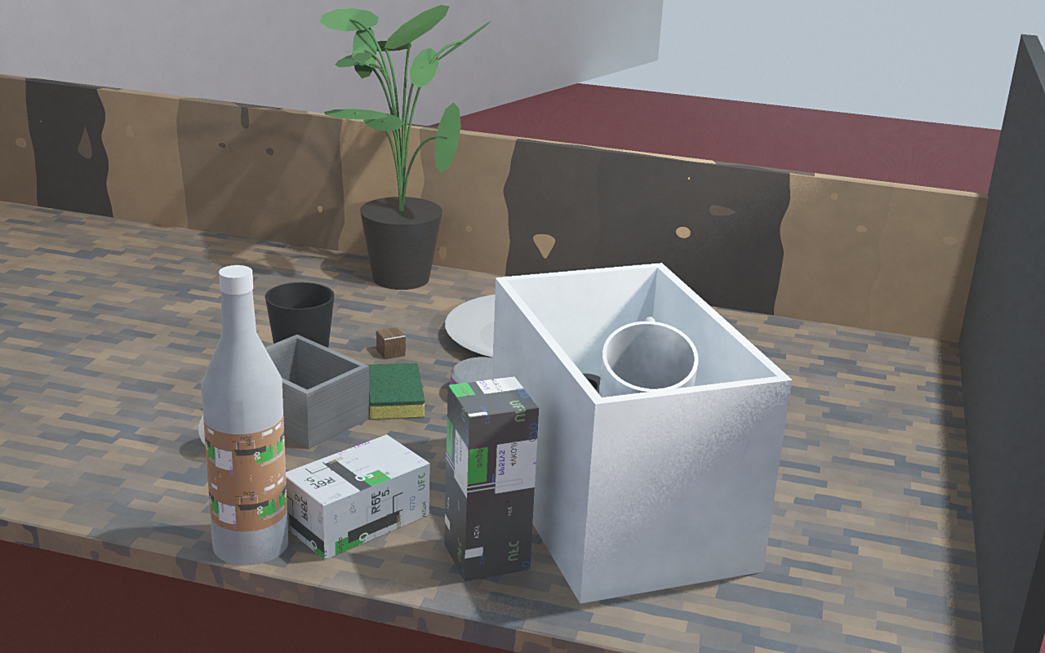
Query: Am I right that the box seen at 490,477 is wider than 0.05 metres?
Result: yep
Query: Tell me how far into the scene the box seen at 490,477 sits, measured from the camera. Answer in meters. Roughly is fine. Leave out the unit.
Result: 1.2
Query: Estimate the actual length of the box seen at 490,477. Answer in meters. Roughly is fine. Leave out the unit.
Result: 0.2
